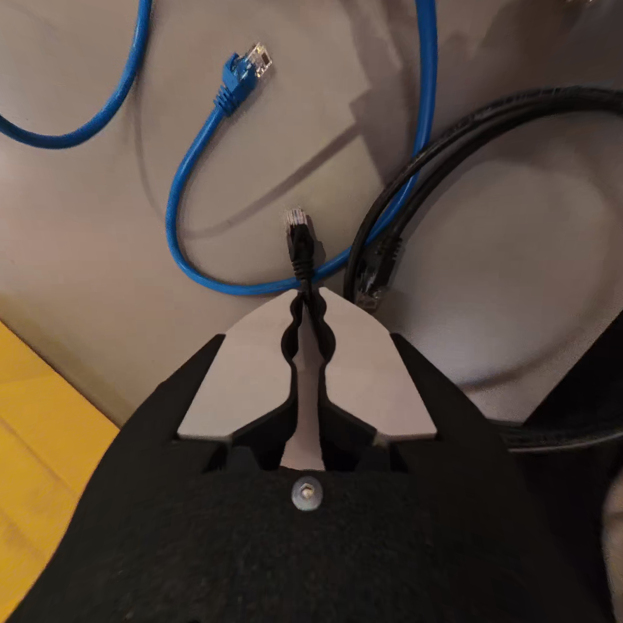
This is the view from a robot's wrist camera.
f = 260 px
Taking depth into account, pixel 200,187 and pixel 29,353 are 219 millimetres apart.
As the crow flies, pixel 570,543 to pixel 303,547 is 266 millimetres.
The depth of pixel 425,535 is 44 millimetres.
